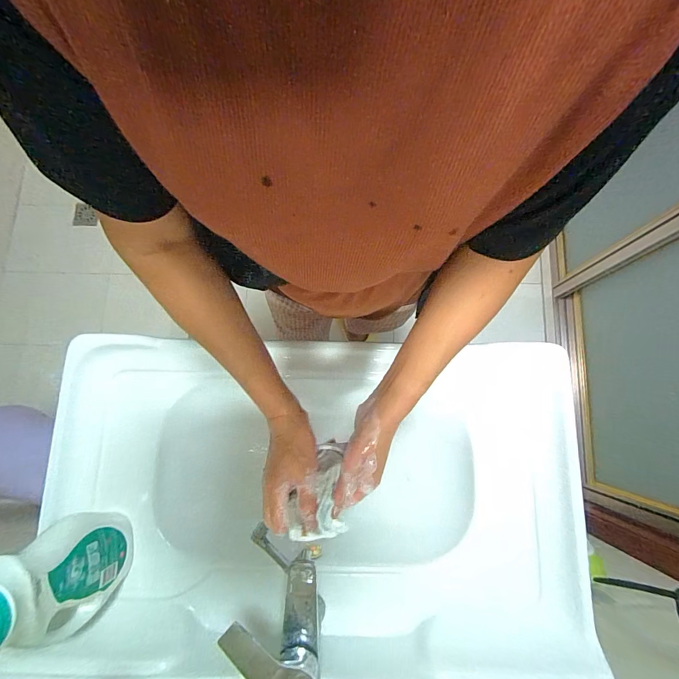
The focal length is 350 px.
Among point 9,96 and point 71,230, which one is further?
point 71,230

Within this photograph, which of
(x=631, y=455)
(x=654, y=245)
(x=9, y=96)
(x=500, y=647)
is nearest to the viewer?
(x=9, y=96)

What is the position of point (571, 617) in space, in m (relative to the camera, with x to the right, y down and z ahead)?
(0.333, 0.400, 0.483)

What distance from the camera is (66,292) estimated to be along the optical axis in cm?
176.9

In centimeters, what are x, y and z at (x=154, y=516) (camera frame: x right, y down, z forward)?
(-29.3, 28.1, 55.6)

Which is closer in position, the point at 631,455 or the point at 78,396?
the point at 78,396

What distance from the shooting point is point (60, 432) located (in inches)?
22.10

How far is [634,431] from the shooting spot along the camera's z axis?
3.300ft

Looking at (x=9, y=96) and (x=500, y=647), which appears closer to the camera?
(x=9, y=96)

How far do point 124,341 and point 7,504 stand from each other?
4.247ft

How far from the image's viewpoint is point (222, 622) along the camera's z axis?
52.2 centimetres

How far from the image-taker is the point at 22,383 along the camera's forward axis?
1485 millimetres

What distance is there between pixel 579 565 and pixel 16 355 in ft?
6.444

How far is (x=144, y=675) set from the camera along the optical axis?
1.513ft

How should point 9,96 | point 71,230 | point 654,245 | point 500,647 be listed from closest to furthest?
point 9,96 < point 500,647 < point 654,245 < point 71,230

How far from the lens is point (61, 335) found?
1698 mm

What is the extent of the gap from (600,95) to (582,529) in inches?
22.37

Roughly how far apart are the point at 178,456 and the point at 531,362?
612 millimetres

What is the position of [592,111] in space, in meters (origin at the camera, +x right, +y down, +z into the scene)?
(0.140, -0.125, 0.193)

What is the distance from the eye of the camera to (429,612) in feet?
1.891

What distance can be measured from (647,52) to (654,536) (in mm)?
1247

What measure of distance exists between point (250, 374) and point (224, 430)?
321 mm

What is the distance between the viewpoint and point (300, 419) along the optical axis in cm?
39.0
